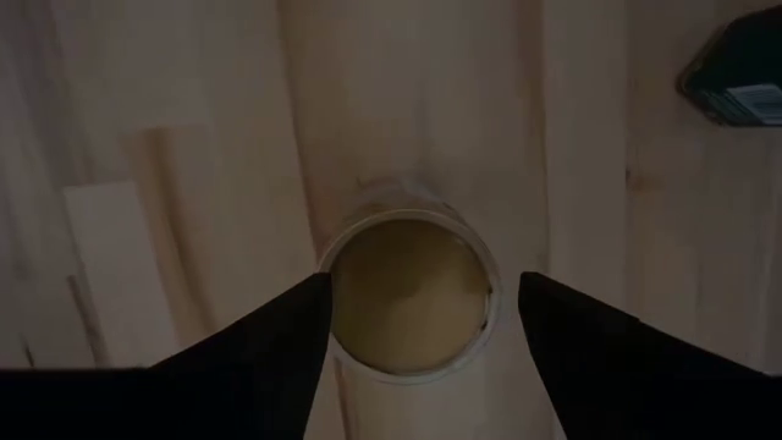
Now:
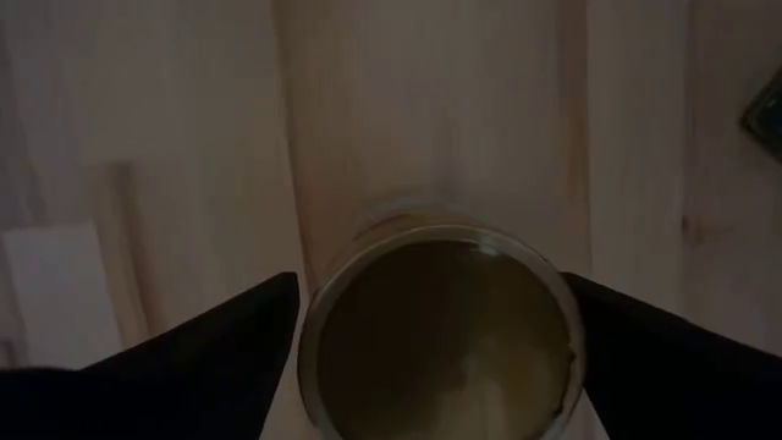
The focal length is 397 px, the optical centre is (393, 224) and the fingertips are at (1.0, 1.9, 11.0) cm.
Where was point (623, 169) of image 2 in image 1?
[575, 129]
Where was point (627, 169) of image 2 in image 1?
[578, 129]
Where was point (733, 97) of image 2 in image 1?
[669, 63]
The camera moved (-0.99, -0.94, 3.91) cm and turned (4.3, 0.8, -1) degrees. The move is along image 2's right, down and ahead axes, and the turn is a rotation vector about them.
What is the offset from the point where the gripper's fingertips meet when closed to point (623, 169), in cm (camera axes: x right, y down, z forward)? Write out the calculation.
In image 1: (575, 129)
Lens distortion: small
Without the rotation = (575, 129) rotated by (-4.3, -0.8, 1) degrees = (567, 164)
Shift in x = 567 − 623 = -56 px
Pixels from centre = 567 − 393 = 174 px
Depth = (focal length × move right − pixels from centre × move ahead) ÷ shift = (397 × (-0.99) − 174 × 3.91) ÷ (-56) = (-393.03 − 680.34) ÷ (-56) = -1073.37 ÷ (-56) = 19.2 cm
Right of the camera = (x − centre x) × depth ÷ focal length = (623 − 393) × 19.2 ÷ 397 = 11.1 cm
Down from the camera = (y − centre y) × depth ÷ focal length = (169 − 224) × 19.2 ÷ 397 = -2.7 cm
From the fingertips = (right, down, depth) − fingertips = (11.1, -2.7, 19.2) − (1.0, 1.9, 11.0) = (10.1, -4.6, 8.2) cm
Between the fingers? no
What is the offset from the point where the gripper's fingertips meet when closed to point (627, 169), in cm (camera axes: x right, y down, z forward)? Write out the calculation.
In image 1: (578, 129)
Lens distortion: small
Without the rotation = (578, 129) rotated by (-4.3, -0.8, 1) degrees = (570, 164)
Shift in x = 570 − 627 = -57 px
Pixels from centre = 570 − 393 = 177 px
Depth = (focal length × move right − pixels from centre × move ahead) ÷ shift = (397 × (-0.99) − 177 × 3.91) ÷ (-57) = (-393.03 − 692.07) ÷ (-57) = -1085.1 ÷ (-57) = 19.0 cm
Right of the camera ≈ 11.4 cm
Down from the camera ≈ -2.6 cm
From the fingertips = (right, down, depth) − fingertips = (11.4, -2.6, 19.0) − (1.0, 1.9, 11.0) = (10.4, -4.5, 8.0) cm
Between the fingers? no
